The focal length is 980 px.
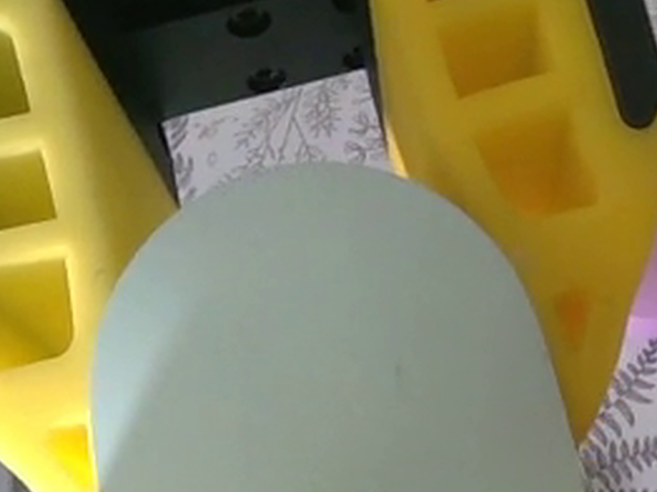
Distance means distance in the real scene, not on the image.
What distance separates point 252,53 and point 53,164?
58 millimetres

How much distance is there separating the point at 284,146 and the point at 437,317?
0.395 meters

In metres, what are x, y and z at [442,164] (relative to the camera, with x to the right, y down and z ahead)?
(0.011, -0.008, 0.097)

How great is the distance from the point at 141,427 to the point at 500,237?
3.8cm

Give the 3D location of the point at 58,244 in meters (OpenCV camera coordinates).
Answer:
(-0.026, 0.000, 0.097)

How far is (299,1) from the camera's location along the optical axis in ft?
0.470

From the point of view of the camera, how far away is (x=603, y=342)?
0.309 ft

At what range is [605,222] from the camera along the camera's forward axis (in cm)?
9.4

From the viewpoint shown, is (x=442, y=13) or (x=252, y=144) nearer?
(x=442, y=13)

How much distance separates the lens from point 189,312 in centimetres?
8.3

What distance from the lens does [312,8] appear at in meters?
0.146

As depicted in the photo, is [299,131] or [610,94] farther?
[299,131]

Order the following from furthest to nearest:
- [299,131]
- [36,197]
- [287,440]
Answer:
[299,131] > [36,197] > [287,440]

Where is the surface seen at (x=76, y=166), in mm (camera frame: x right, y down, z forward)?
(-25, -8, 99)

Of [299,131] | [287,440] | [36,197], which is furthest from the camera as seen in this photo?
[299,131]

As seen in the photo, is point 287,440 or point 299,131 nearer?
point 287,440

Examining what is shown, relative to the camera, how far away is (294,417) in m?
0.080

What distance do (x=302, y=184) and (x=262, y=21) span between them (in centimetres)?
6.8

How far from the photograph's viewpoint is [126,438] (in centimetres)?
8.2

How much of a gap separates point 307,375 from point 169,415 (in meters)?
0.012

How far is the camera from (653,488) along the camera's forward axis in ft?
1.108

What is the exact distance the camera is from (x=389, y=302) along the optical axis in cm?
8.2
